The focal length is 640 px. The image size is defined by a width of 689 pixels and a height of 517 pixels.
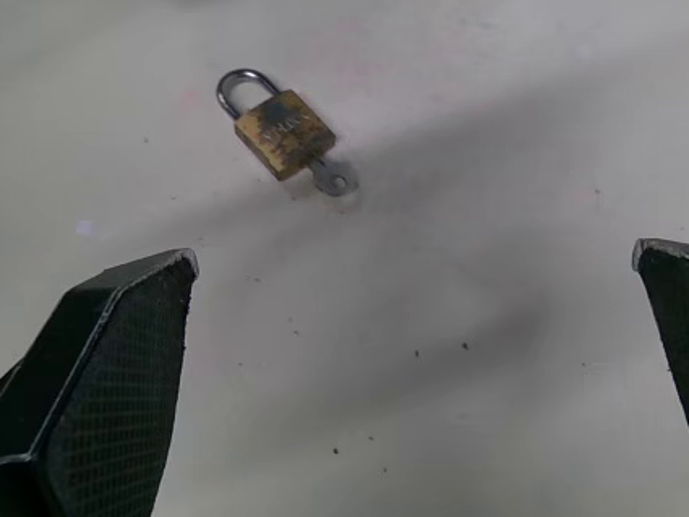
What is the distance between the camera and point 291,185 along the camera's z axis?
0.21 meters

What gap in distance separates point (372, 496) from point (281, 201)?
9.2 cm

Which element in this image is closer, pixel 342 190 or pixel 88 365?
pixel 88 365

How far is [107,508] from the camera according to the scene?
2.69 inches

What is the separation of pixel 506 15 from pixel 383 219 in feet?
0.34

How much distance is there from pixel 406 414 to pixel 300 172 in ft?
0.28

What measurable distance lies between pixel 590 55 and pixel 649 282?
16.6 cm

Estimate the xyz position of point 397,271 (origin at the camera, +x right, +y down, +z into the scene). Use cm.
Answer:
(1.6, 0.4, 19.5)

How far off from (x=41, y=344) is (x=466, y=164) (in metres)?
0.17

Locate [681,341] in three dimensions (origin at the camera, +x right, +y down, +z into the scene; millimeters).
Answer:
(48, 12, 90)

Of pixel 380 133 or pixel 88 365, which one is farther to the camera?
pixel 380 133

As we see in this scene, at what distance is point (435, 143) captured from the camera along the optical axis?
0.22 m

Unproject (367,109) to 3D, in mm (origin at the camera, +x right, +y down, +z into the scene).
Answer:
(8, -52, 220)

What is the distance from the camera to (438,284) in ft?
0.64

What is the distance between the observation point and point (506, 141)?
8.59 inches

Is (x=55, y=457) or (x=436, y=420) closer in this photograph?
(x=55, y=457)

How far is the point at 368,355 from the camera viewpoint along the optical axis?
182mm

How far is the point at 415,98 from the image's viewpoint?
8.80 inches

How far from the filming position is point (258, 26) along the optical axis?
0.753ft

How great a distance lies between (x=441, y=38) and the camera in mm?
236
